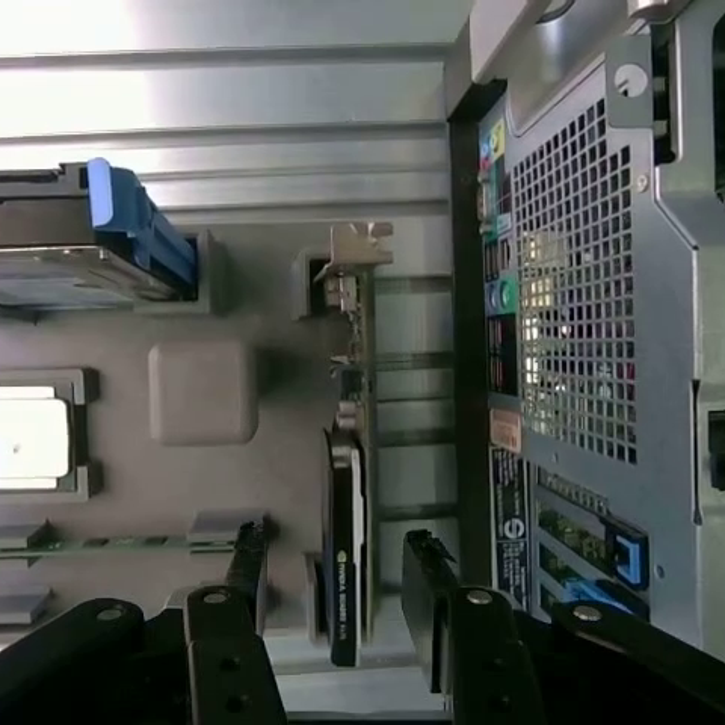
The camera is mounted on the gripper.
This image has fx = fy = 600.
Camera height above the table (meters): 0.309
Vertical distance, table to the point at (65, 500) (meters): 0.020
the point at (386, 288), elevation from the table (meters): 0.000
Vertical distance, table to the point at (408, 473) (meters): 0.000
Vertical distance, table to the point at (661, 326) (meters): 0.157
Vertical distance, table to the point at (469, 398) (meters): 0.018
